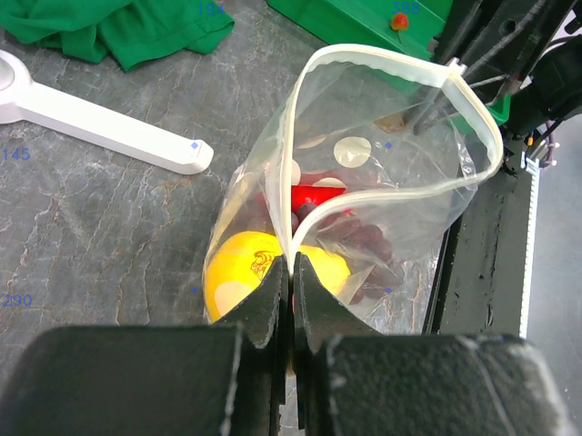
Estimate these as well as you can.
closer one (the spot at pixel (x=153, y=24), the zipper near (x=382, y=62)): The zipper near (x=382, y=62).
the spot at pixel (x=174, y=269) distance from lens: 12.5 inches.
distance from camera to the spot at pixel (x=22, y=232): 11.1 inches.
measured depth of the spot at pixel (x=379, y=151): 8.7 inches.
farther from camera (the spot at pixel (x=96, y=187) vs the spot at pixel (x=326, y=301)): The spot at pixel (x=96, y=187).
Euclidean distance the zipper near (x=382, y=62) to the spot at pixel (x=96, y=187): 10.4 inches.
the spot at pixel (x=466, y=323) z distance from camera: 16.3 inches.
